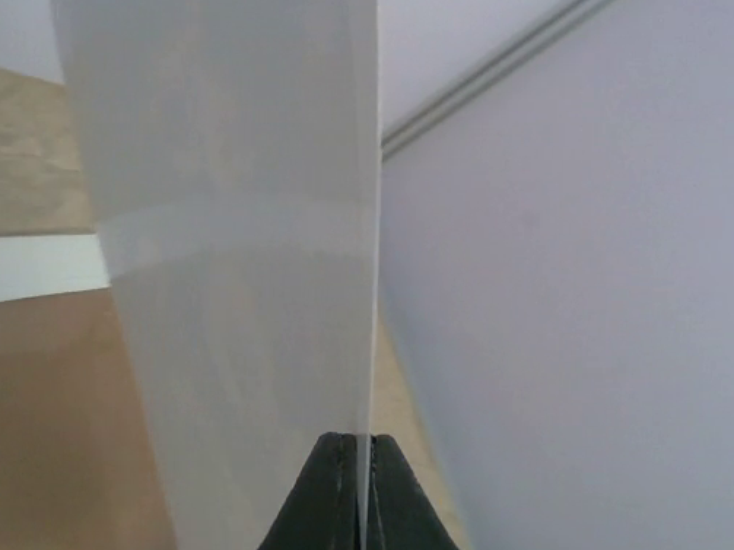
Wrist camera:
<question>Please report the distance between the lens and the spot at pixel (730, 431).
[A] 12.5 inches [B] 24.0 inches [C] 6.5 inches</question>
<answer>B</answer>
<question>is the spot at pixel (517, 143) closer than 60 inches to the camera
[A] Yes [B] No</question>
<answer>A</answer>
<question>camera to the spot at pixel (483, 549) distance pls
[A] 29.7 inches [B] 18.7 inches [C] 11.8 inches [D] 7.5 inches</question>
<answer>A</answer>
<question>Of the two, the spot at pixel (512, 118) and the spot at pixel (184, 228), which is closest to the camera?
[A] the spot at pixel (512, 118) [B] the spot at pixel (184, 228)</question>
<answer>B</answer>
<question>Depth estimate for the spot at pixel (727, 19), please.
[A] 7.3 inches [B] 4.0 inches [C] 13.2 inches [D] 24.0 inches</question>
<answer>D</answer>
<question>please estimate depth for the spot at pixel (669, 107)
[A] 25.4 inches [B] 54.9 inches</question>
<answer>A</answer>
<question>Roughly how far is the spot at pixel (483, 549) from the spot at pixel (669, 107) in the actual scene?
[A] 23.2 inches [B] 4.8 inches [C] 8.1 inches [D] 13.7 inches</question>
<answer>A</answer>
